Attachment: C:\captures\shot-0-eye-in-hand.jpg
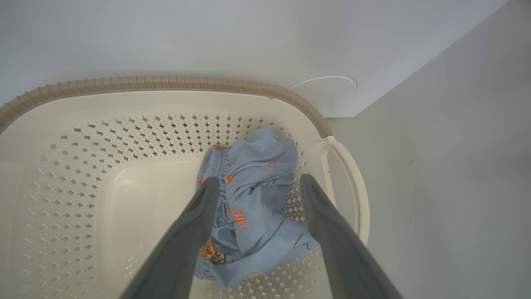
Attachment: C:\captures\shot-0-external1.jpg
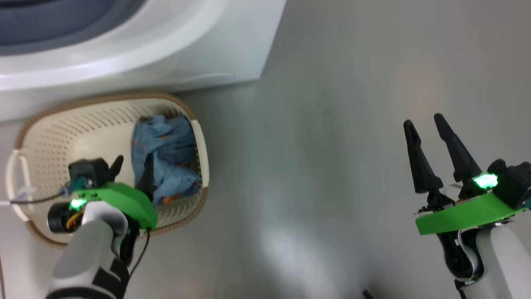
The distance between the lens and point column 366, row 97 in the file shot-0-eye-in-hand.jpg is two hundred eighty-seven millimetres.
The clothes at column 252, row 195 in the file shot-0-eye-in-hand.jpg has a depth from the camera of one hundred eighty-one millimetres.
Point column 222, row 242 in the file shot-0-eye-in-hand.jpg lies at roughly two hundred twenty-seven millimetres from the camera.
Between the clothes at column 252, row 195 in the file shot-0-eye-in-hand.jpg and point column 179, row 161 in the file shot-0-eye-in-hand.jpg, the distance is one hundred fifty-five millimetres.
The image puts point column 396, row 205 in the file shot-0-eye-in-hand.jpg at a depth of three hundred thirty-eight millimetres.
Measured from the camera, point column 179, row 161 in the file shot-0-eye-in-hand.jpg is two hundred eighty-eight millimetres away.
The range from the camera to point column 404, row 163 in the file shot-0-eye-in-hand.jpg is three hundred sixty-eight millimetres.
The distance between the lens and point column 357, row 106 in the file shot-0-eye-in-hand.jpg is three hundred thirteen millimetres.
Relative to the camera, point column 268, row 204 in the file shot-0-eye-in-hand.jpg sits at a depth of one hundred ninety-two millimetres.
